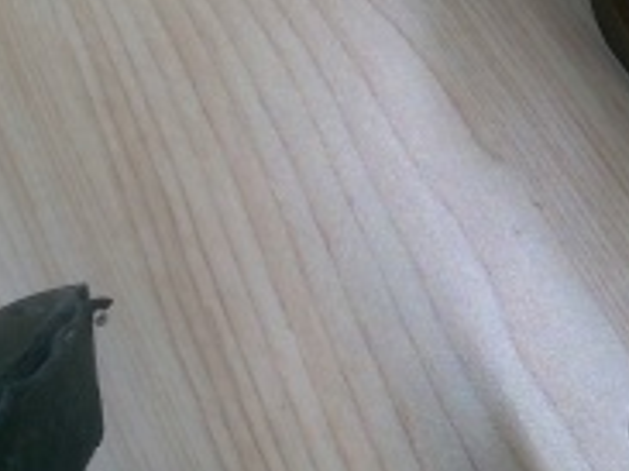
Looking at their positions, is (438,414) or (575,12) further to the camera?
(575,12)

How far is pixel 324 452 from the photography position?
149mm

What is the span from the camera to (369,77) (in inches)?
7.12

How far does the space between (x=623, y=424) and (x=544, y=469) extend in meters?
0.018

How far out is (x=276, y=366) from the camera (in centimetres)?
15.7

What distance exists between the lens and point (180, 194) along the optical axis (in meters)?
0.175

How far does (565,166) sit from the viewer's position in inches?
6.56

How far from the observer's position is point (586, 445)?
14.4 centimetres

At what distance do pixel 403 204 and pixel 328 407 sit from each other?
0.157 feet

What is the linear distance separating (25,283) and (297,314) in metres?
0.064

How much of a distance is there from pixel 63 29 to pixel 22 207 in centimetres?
5.1

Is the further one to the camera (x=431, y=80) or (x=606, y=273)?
(x=431, y=80)

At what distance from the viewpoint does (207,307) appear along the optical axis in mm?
164

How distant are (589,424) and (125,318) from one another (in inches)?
3.94

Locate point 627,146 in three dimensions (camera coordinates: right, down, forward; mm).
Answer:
(69, -20, 167)

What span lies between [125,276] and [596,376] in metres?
0.103

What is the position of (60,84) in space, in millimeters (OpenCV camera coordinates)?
(-64, -38, 191)

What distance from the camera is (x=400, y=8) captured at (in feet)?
0.614

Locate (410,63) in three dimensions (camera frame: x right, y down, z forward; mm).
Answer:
(23, -41, 181)

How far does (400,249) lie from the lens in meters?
0.164

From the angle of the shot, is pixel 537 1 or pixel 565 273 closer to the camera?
pixel 565 273
